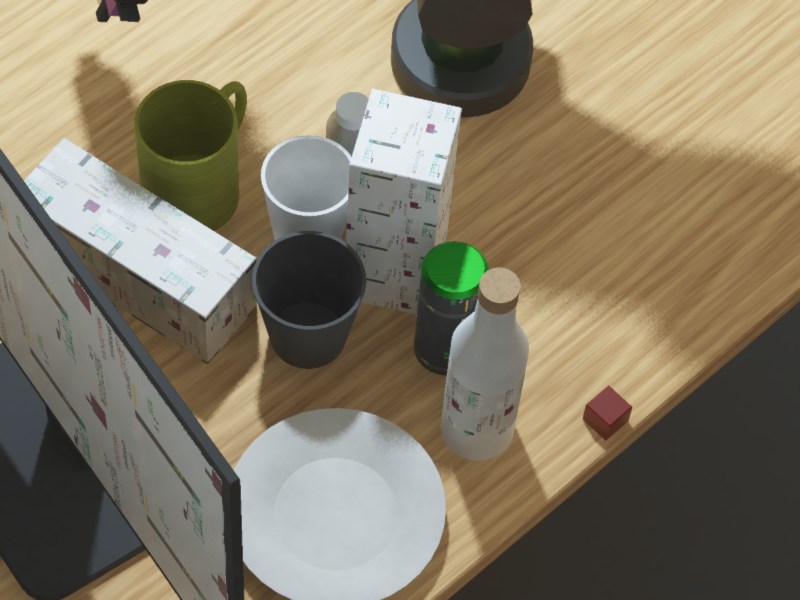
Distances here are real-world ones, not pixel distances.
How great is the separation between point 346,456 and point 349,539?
7.3cm

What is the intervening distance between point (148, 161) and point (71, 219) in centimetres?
7.8

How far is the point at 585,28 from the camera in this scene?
7.047 ft

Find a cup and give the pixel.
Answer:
(308,296)

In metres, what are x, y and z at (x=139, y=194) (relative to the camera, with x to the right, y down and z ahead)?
(-0.213, -0.086, 1.946)

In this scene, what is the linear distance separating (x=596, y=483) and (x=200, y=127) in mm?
911

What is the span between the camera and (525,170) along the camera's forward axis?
206.9cm

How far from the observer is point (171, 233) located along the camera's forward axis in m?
1.928

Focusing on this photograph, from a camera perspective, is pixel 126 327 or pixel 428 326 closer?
pixel 126 327

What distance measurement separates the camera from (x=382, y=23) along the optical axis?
214.1cm

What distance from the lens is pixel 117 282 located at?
1.945 meters

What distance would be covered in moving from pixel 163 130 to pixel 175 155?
4.6 cm

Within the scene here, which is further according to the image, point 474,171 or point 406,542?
point 474,171

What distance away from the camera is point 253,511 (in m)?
1.883

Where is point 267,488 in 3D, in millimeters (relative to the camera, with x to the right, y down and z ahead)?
(-106, 150, 1897)

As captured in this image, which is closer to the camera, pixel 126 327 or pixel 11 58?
pixel 126 327

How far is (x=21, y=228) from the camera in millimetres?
1587

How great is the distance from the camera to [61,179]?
1949 millimetres
